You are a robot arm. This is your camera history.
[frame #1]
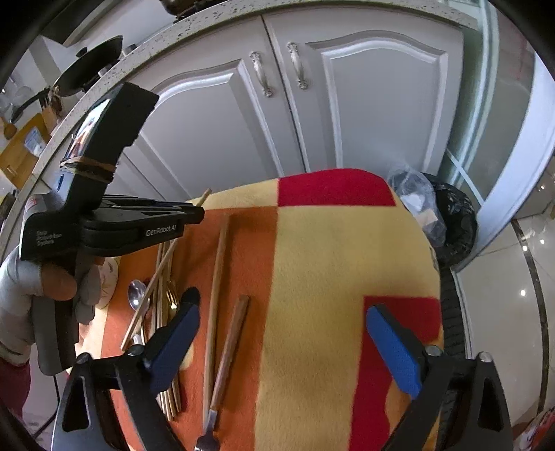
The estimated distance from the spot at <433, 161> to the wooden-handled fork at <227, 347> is 27.4 inches.
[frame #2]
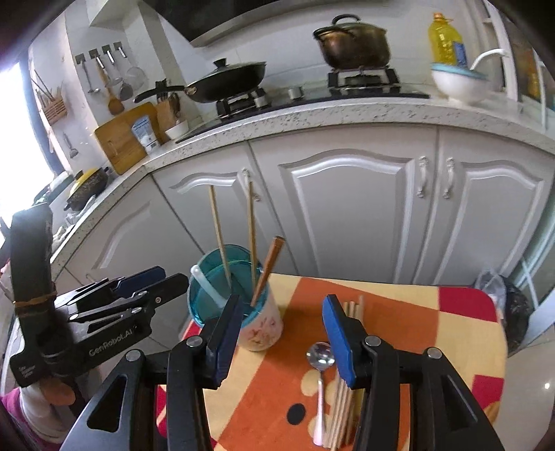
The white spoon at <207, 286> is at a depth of 12.0 inches.
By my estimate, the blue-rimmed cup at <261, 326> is 10.4 inches from the camera.
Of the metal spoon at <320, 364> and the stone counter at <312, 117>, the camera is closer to the metal spoon.
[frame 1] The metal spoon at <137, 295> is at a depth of 8.2 inches.
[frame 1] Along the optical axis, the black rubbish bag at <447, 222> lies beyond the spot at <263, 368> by 12.3 inches.
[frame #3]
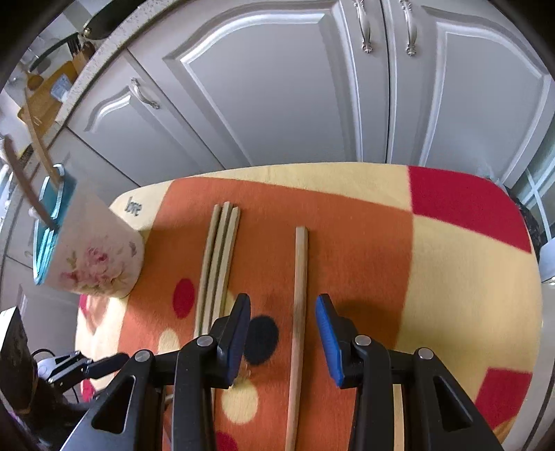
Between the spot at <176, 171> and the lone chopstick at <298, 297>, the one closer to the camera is the lone chopstick at <298, 297>.
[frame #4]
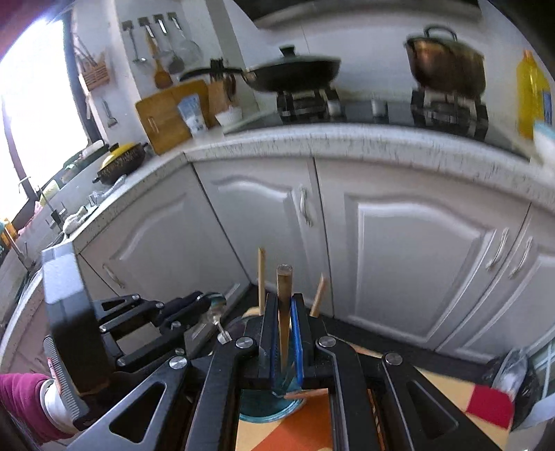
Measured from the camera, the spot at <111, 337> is 4.8 inches away.
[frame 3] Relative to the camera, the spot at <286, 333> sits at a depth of 5.3 inches.
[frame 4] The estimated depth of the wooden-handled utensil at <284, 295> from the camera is 4.9 inches.
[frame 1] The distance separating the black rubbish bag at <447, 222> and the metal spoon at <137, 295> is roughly 28.0 inches.
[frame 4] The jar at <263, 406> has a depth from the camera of 7.6 inches.
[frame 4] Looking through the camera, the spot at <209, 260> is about 32.2 inches away.
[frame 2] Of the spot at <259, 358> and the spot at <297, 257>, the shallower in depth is the spot at <259, 358>.
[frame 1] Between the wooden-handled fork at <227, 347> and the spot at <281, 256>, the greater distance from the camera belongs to the spot at <281, 256>.
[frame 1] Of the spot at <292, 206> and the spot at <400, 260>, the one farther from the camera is the spot at <292, 206>.
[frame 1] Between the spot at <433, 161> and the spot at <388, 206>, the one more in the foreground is the spot at <388, 206>.
